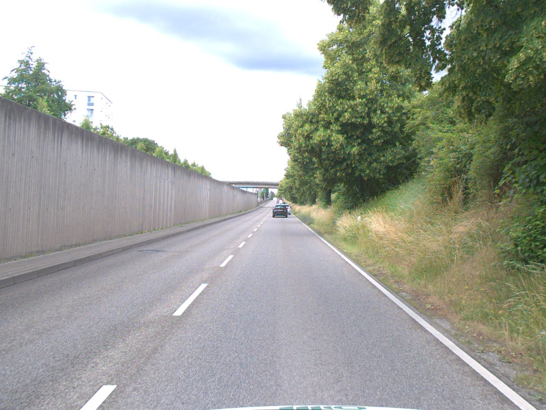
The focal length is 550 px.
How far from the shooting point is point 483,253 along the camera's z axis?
9.49 metres

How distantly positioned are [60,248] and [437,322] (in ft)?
36.0

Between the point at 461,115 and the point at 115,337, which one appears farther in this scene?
the point at 461,115

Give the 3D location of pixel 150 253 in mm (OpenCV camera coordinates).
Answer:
(-3761, 1424, 17070)

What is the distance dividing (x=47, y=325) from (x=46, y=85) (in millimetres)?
65446

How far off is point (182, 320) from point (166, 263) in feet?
23.8

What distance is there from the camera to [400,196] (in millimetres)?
22321

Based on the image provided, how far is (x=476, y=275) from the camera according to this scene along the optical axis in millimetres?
9110

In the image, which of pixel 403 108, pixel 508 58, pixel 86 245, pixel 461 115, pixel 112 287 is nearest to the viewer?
pixel 508 58

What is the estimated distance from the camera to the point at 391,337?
642 centimetres

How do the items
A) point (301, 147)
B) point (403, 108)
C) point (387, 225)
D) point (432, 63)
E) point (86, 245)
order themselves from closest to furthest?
1. point (432, 63)
2. point (387, 225)
3. point (86, 245)
4. point (403, 108)
5. point (301, 147)

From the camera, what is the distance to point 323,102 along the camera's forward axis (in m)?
27.3

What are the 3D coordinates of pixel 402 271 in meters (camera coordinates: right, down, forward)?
(2.91, 1.42, 12.31)

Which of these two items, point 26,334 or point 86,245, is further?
point 86,245

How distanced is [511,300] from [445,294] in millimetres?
1538

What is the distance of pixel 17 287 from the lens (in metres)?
10.1

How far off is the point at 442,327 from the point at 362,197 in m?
21.7

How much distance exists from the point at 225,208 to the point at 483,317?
52869 millimetres

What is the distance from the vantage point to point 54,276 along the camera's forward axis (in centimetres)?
1141

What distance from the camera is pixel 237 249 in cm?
1851

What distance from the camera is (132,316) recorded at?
7.61 metres

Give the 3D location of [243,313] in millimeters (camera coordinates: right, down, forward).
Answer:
(-411, 1460, 7836)

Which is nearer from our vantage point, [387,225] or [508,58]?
[508,58]
